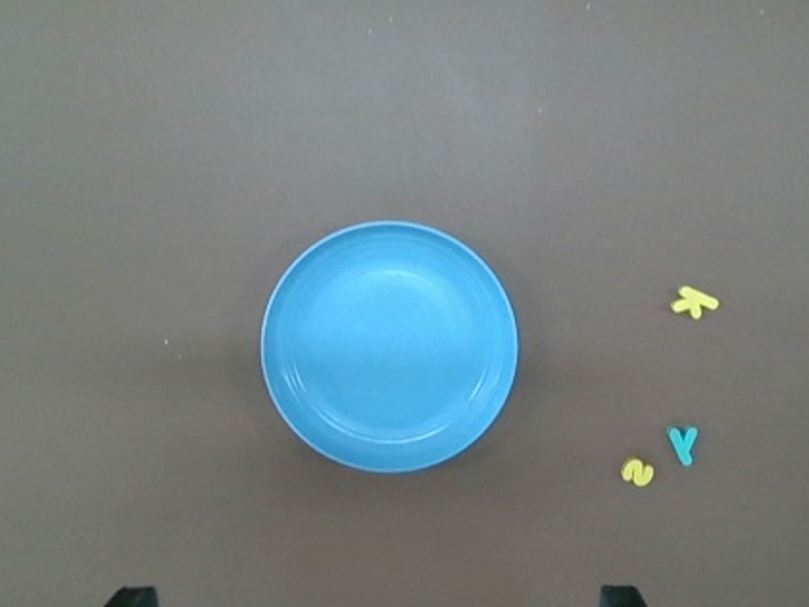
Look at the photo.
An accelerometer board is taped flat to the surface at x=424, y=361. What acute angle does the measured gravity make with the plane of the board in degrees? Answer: 89
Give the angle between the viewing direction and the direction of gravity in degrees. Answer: 7
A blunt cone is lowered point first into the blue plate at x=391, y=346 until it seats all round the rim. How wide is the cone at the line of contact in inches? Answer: 7.3
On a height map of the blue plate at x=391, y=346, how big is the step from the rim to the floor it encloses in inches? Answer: 0.8
